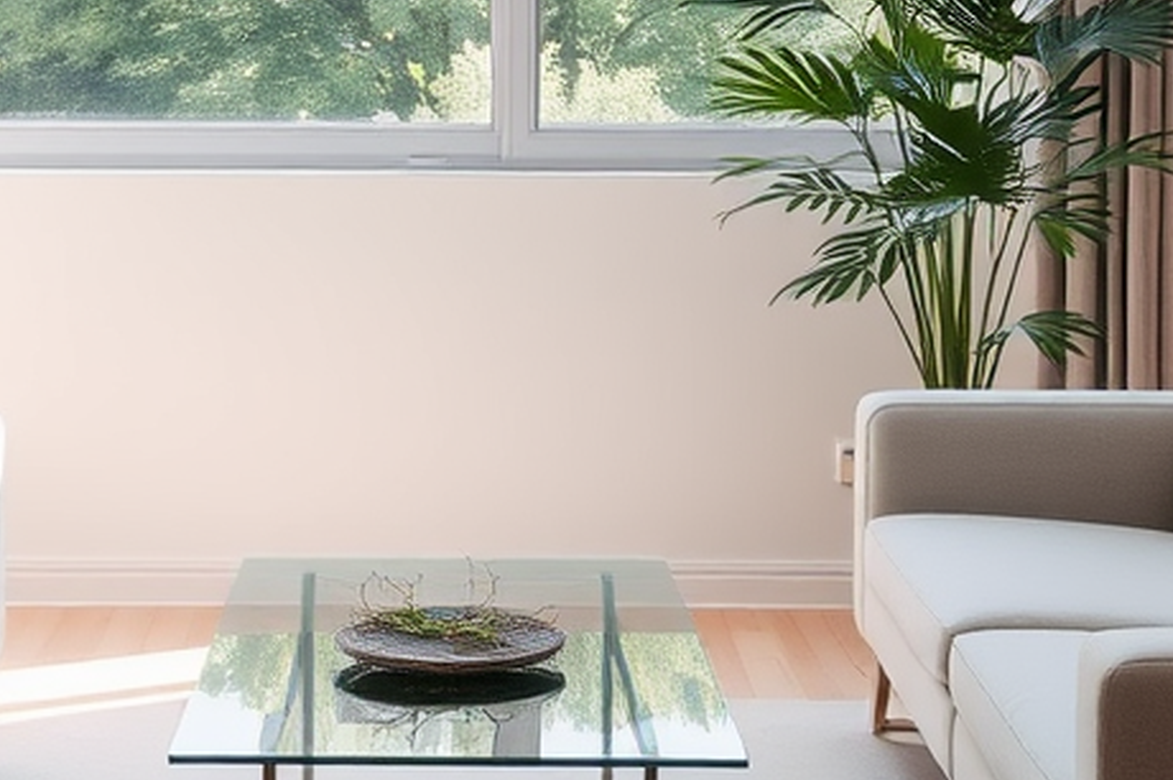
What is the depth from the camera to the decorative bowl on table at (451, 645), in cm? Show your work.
Opposite edges: (336, 645), (567, 645)
Physical span parallel to the image plane ≈ 31.7 cm
Span in pixels = 567 - 336 = 231 px
Focal length ≈ 2910 px
Depth = focal length * physical span / span in pixels = 2910 * 31.7 / 231 = 399.3 cm
